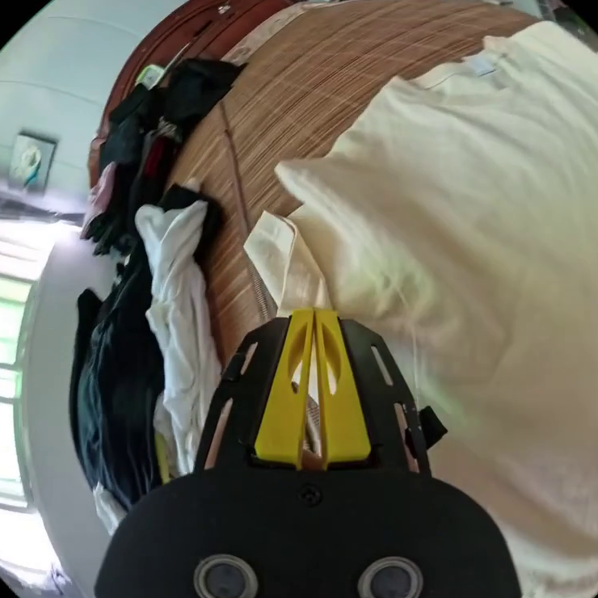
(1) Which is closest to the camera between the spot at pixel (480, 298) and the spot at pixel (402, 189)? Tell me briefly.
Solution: Looks like the spot at pixel (480, 298).
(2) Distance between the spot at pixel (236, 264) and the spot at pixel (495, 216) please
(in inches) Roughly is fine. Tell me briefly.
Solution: Around 12 in, point to point.
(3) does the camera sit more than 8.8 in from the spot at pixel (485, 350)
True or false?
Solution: false
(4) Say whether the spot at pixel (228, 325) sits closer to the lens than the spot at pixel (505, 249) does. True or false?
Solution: false
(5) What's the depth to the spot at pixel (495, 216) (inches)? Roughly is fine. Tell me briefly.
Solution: 5 in, roughly.
